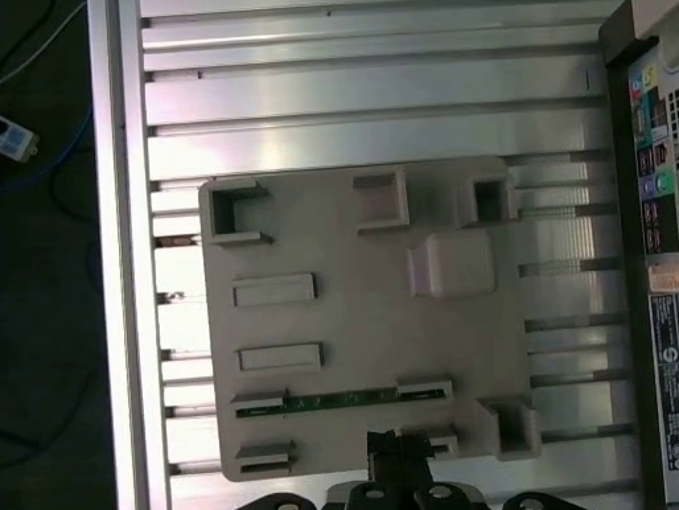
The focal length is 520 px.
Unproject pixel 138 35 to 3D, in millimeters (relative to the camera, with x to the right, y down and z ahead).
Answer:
(-145, -158, 381)

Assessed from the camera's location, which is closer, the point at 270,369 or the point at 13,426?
the point at 270,369

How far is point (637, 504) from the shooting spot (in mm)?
358

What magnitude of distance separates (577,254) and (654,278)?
5.2cm

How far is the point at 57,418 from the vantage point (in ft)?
3.971

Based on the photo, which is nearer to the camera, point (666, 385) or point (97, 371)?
point (666, 385)

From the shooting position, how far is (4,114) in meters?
1.240

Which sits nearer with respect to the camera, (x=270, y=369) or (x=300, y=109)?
(x=270, y=369)

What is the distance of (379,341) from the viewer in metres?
0.361

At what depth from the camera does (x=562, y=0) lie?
375 millimetres

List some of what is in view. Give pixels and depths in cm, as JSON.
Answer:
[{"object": "grey fixture plate", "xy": [341, 262], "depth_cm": 36.4}]

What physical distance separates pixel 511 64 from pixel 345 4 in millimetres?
129

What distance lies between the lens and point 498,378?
1.178 ft

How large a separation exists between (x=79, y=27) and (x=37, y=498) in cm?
109.0

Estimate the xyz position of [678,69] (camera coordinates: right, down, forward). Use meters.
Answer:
(0.201, -0.110, 0.297)

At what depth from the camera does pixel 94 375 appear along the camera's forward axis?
3.972 feet

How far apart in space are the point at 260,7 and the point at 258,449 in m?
0.311

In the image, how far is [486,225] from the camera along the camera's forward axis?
36.1 centimetres
